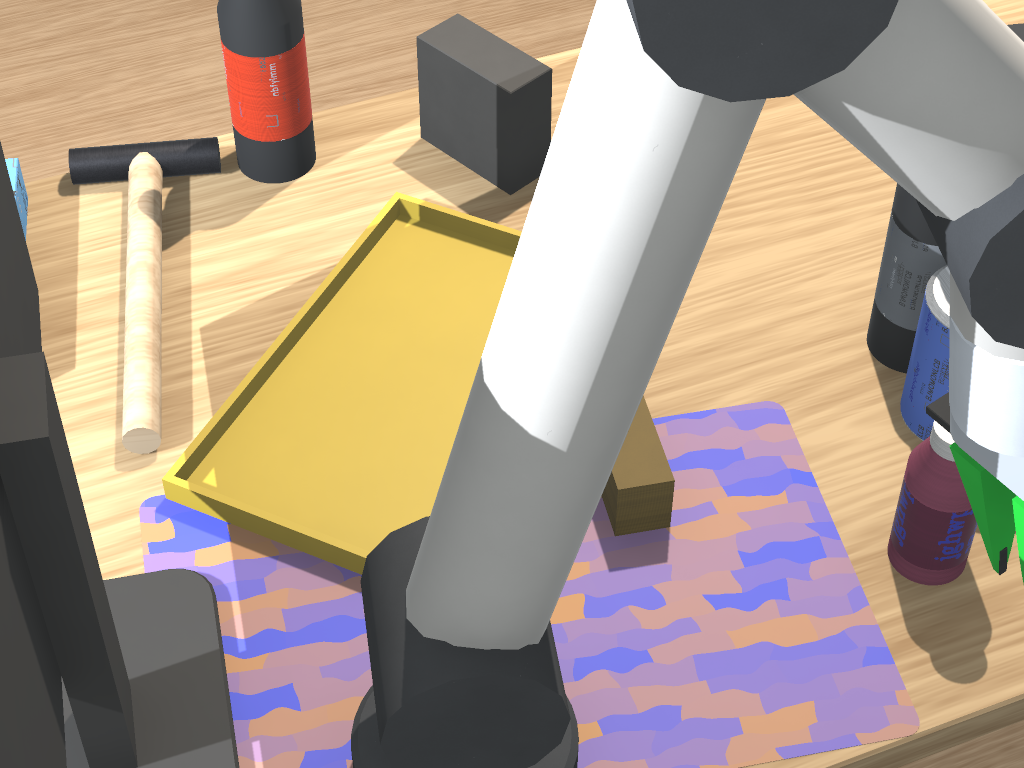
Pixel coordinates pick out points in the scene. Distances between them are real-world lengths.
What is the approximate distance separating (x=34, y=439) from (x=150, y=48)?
206.0 centimetres

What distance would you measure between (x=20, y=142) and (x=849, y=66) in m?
2.131

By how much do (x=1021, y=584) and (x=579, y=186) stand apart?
1.754 feet

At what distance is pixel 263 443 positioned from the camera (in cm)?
117.8

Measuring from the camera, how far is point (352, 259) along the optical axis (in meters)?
1.285

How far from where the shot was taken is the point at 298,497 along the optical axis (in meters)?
1.146

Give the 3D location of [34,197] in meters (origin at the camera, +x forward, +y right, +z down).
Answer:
(1.356, -0.357, -0.140)

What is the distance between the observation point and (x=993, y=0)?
1.538 metres

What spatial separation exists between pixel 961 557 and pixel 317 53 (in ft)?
6.111

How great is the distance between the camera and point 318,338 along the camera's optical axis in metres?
1.246

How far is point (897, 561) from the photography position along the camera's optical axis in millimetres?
1105

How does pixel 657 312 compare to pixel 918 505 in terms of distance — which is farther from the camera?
pixel 918 505

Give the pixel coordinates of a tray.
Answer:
(357,390)

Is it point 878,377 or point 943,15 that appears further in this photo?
point 878,377

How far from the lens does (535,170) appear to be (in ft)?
4.475

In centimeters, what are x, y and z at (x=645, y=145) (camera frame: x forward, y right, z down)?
(67.1, 4.9, -8.8)

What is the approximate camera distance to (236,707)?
1040 mm

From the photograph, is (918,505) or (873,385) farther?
(873,385)

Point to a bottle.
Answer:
(932, 515)
